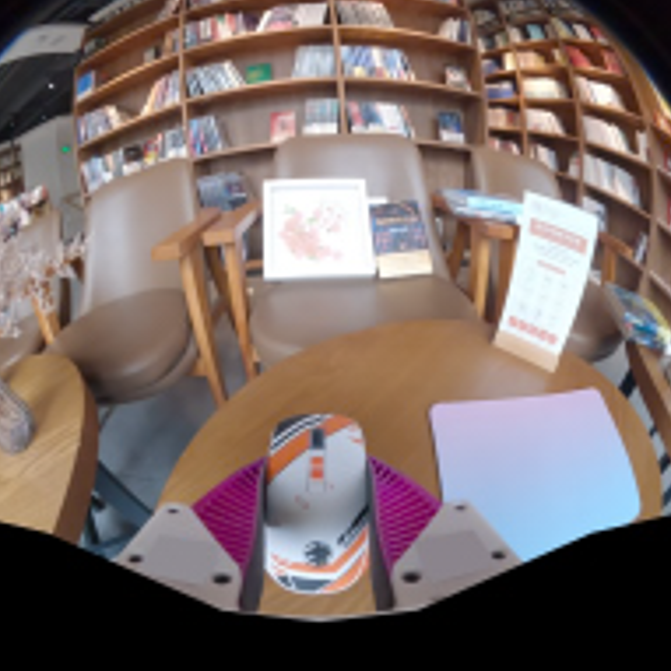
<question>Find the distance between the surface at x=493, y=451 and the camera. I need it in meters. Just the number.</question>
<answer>0.252</answer>
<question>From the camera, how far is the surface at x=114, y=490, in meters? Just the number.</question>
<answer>0.399</answer>
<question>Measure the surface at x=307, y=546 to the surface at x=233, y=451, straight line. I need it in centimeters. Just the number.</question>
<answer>17.2</answer>
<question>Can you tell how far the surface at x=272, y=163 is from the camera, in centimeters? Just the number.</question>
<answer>166.9</answer>
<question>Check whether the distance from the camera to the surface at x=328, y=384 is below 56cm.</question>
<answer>Yes</answer>
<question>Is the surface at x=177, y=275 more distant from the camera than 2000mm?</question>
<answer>No</answer>
